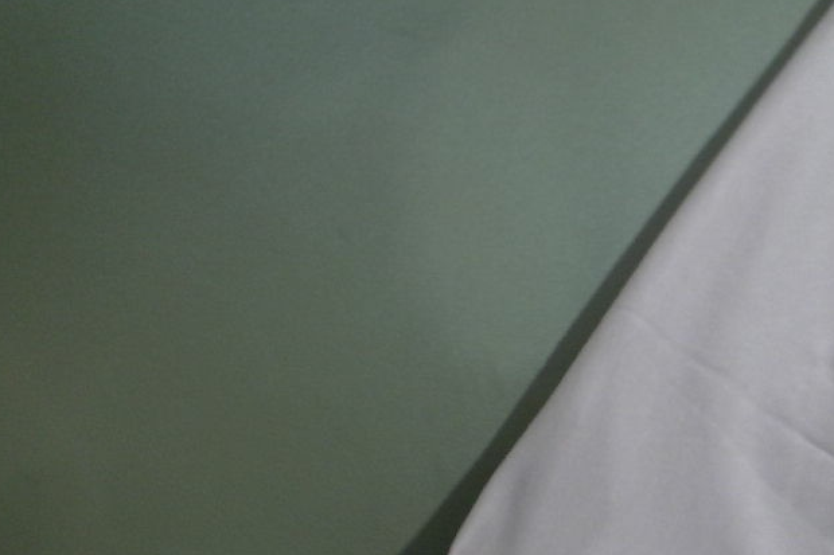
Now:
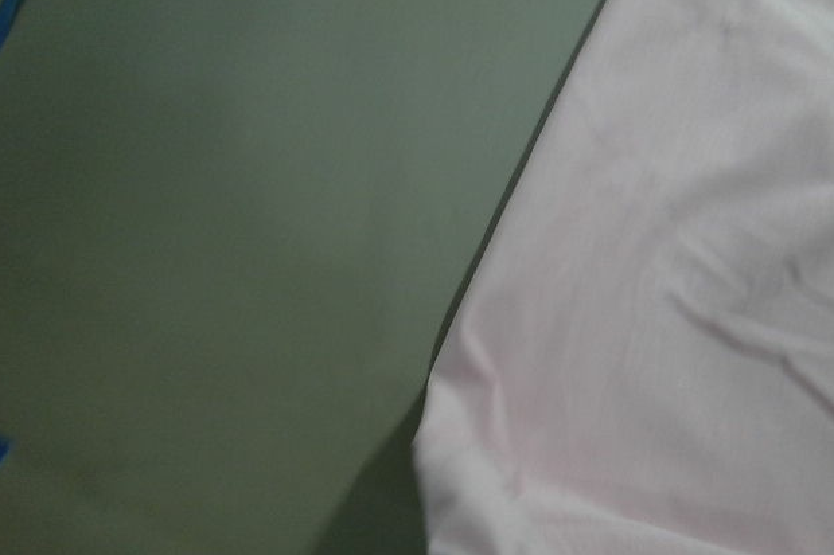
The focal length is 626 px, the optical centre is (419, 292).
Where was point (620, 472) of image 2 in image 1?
out of view
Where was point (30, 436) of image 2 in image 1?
out of view
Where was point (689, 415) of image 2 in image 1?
out of view
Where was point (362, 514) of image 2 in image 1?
out of view
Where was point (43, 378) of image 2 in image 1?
out of view
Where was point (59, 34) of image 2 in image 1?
out of view
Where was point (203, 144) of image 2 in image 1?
[219, 129]
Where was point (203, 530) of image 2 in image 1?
out of view
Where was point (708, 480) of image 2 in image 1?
out of view
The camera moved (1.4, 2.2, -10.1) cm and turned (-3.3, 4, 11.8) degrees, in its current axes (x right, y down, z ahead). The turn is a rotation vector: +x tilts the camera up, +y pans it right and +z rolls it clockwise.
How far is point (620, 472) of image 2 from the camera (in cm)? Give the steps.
Match in image 1: out of view, so can't triangulate
Depth by eye: about 27.7 cm
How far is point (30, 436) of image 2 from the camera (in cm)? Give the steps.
Match in image 1: out of view, so can't triangulate
Depth by eye: about 26.1 cm
